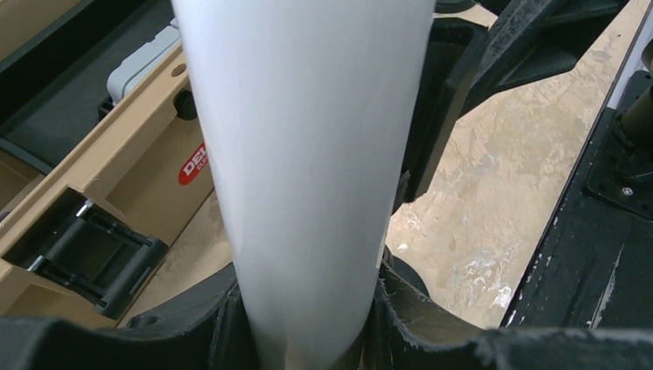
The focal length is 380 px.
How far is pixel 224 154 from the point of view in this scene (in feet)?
0.174

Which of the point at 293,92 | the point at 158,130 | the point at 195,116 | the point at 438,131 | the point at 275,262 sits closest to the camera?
the point at 293,92

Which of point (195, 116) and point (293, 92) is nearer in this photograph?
point (293, 92)

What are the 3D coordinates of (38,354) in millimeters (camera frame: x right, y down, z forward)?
(-24, 14, 32)

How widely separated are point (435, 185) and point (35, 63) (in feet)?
1.377

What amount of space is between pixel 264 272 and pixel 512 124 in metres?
0.439

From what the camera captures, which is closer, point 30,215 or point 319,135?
point 319,135

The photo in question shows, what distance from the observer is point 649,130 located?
36.0cm

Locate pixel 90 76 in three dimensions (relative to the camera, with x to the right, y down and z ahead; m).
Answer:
(-0.257, -0.118, 0.414)

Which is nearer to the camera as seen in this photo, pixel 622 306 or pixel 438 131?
pixel 438 131

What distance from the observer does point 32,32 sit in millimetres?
371

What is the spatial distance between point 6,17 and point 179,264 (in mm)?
276

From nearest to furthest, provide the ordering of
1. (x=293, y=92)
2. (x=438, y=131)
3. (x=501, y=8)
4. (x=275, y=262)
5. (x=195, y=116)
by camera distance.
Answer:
(x=293, y=92) < (x=275, y=262) < (x=438, y=131) < (x=501, y=8) < (x=195, y=116)

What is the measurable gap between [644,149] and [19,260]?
0.535 metres

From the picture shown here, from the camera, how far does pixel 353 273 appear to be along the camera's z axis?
0.071m

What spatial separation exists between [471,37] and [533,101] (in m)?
0.404

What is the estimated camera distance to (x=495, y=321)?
13.00 inches

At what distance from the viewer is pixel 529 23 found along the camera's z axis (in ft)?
0.364

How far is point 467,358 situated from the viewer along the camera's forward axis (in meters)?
0.032

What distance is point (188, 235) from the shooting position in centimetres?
39.3

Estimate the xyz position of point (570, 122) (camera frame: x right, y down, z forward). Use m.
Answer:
(0.284, -0.072, 0.428)

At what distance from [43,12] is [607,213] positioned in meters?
0.591

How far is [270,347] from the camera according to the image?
0.089m
